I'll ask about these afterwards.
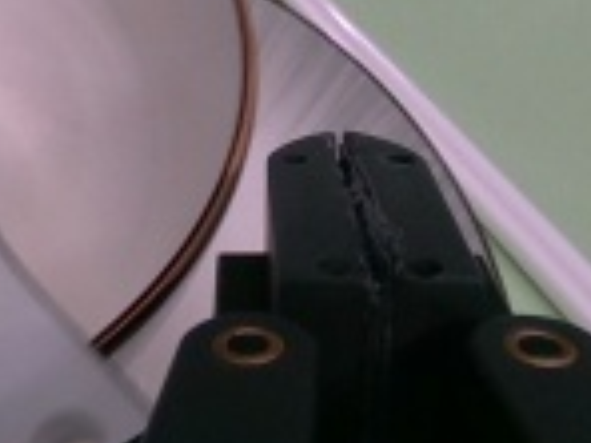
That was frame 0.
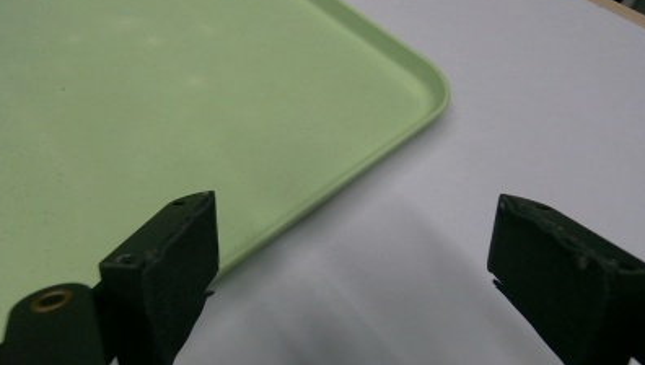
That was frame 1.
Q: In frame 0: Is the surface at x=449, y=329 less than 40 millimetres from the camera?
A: No.
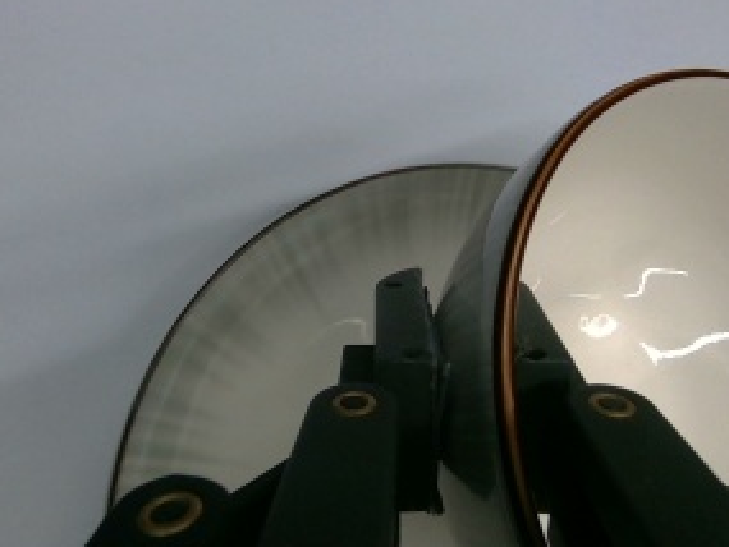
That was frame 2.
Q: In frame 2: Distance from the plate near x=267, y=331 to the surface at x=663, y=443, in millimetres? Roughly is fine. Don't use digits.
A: One hundred thirteen millimetres.
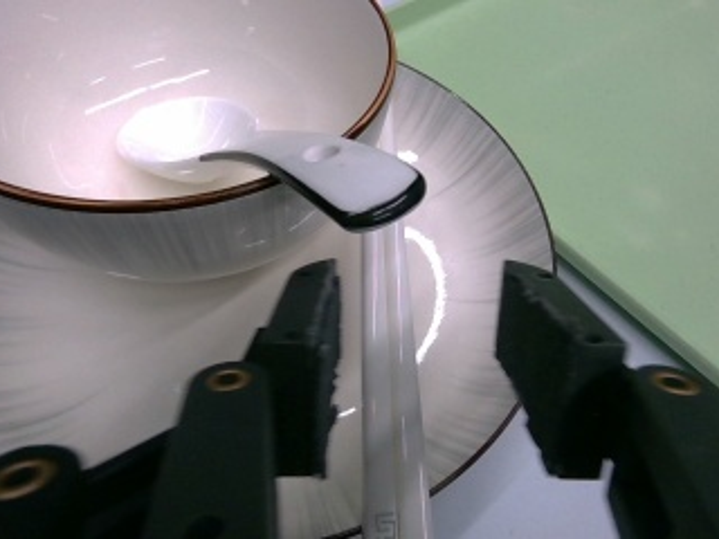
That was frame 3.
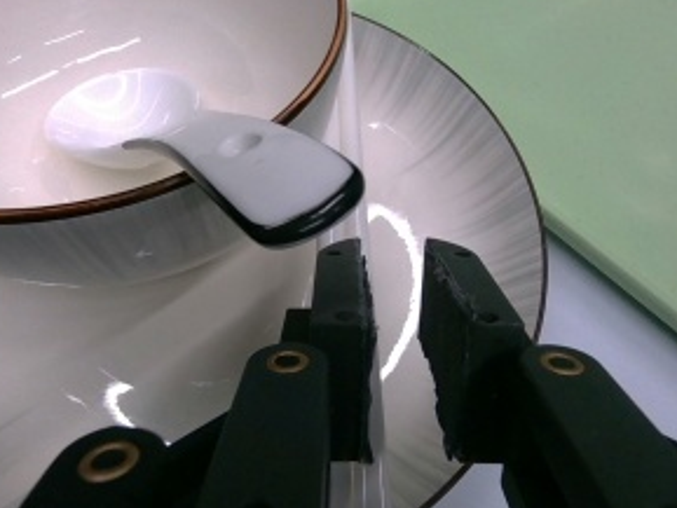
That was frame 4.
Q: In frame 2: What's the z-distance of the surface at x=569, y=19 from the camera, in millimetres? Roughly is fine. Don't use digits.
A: Two hundred twenty-six millimetres.
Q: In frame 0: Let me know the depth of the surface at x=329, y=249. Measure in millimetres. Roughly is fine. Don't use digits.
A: Eighty-two millimetres.
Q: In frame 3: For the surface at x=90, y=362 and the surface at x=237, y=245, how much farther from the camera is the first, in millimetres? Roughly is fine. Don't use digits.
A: Thirty-two millimetres.
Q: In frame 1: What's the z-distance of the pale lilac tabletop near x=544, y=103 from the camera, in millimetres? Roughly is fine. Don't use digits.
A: Two hundred thirty-five millimetres.
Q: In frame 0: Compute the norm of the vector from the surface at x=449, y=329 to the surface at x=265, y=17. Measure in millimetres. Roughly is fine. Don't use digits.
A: One hundred sixteen millimetres.
